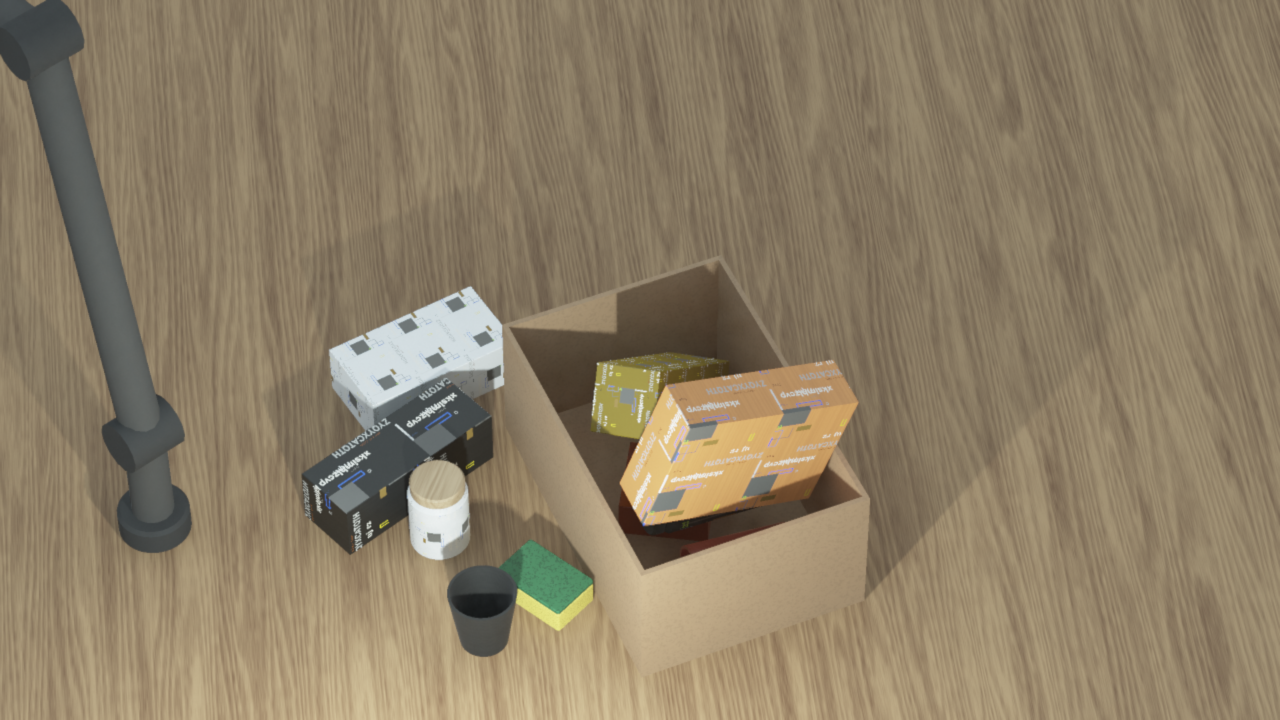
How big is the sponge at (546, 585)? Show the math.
Physical size: about 9.8 cm
Opposite edges: (507, 559), (581, 608)
Size in pixels = sqrt((581 - 507)^2 + (608 - 559)^2) = 89 px
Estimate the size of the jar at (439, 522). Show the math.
Physical size: about 10.9 cm
Opposite edges: (435, 460), (442, 558)
Size in pixels = sqrt((442 - 435)^2 + (558 - 460)^2) = 98 px
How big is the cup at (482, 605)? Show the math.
Physical size: about 9.6 cm
Opposite edges: (482, 565), (482, 656)
Size in pixels = 656 - 565 = 91 px
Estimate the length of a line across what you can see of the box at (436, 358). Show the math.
Physical size: about 19.3 cm
Opposite edges: (343, 400), (501, 329)
Size in pixels = sqrt((501 - 343)^2 + (400 - 329)^2) = 173 px
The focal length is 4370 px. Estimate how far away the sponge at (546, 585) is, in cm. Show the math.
Distance from the camera = focal length * physical size / size in pixels = 4370 * 9.8 / 89 = 481.2 cm
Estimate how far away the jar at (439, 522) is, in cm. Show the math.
Distance from the camera = focal length * physical size / size in pixels = 4370 * 10.9 / 98 = 486.1 cm
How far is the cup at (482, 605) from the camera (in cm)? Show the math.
Distance from the camera = focal length * physical size / size in pixels = 4370 * 9.6 / 91 = 461.0 cm
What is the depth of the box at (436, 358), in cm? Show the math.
Distance from the camera = focal length * physical size / size in pixels = 4370 * 19.3 / 173 = 487.5 cm
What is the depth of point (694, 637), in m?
4.601
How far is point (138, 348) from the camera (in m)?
4.546
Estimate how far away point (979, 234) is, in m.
5.040
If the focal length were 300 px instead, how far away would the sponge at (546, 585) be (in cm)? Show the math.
Distance from the camera = focal length * physical size / size in pixels = 300 * 9.8 / 89 = 33.0 cm
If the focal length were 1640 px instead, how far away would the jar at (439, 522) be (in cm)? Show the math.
Distance from the camera = focal length * physical size / size in pixels = 1640 * 10.9 / 98 = 182.4 cm
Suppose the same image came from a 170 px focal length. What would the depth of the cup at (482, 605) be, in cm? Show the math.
Distance from the camera = focal length * physical size / size in pixels = 170 * 9.6 / 91 = 17.9 cm
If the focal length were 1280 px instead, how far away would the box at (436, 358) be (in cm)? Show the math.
Distance from the camera = focal length * physical size / size in pixels = 1280 * 19.3 / 173 = 142.8 cm
